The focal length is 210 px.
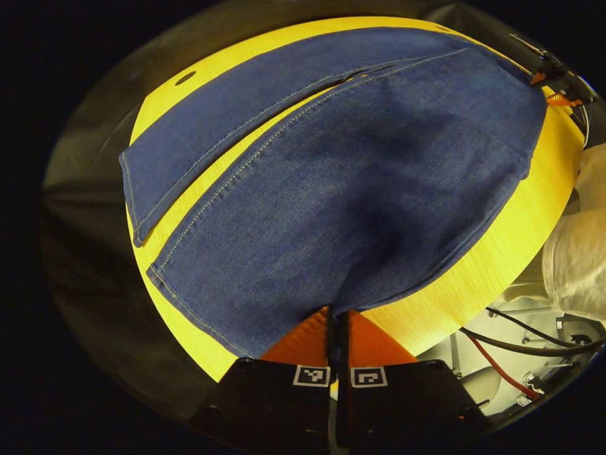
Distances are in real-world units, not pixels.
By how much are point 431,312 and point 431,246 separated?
0.06 meters

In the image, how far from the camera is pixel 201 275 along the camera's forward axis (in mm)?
166

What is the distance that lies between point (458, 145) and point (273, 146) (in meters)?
0.16

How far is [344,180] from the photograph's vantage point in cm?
14.7

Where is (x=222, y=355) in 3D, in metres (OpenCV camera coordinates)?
(-0.089, 0.142, 0.156)

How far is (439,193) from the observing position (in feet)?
0.41

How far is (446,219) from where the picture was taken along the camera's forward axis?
0.12 metres

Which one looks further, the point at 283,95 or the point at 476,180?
the point at 283,95

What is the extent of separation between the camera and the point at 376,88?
150 mm

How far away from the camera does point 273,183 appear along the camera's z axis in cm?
16.0

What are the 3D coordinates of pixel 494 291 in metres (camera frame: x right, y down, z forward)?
(0.151, 0.060, 0.103)

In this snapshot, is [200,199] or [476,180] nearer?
[476,180]

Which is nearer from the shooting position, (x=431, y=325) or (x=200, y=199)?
(x=431, y=325)

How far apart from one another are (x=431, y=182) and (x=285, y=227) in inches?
4.60

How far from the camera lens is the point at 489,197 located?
0.356 ft

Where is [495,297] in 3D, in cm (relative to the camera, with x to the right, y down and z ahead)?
(15.4, 6.7, 10.2)

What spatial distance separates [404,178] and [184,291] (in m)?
0.23

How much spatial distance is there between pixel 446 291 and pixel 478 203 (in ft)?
0.27

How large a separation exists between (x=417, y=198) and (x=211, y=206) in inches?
6.69

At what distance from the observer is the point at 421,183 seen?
0.425 feet

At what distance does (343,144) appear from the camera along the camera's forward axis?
0.15 m
